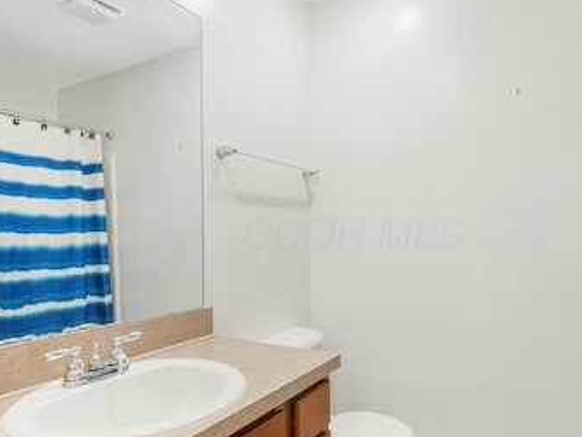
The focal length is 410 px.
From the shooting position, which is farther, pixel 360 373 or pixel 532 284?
pixel 360 373

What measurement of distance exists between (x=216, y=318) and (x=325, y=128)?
1094mm

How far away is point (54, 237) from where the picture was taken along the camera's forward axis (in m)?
1.29

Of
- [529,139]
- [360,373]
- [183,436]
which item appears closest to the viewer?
[183,436]

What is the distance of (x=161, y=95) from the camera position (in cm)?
153

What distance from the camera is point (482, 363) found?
1.66 meters

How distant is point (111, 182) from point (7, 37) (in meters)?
0.44

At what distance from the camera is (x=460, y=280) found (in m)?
1.72

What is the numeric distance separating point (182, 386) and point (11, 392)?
39 centimetres

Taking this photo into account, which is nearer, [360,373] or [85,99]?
[85,99]

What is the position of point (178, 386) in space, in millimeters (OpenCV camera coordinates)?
(-308, 489, 1231)

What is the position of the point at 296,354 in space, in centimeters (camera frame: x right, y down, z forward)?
(3, 44, 130)

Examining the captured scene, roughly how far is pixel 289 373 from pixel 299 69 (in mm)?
1577

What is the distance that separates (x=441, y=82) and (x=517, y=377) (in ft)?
4.39

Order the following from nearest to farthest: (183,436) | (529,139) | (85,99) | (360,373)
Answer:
1. (183,436)
2. (85,99)
3. (529,139)
4. (360,373)

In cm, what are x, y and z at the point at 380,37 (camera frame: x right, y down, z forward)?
(46, -88, 197)

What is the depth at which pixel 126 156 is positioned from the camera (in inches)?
56.2

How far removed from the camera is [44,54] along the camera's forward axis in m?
1.26

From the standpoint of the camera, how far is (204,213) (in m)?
1.65

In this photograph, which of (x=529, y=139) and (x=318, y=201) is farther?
(x=318, y=201)

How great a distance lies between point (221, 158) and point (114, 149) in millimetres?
413

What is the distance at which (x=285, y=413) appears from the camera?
1086mm

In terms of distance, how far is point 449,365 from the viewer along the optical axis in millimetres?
1738
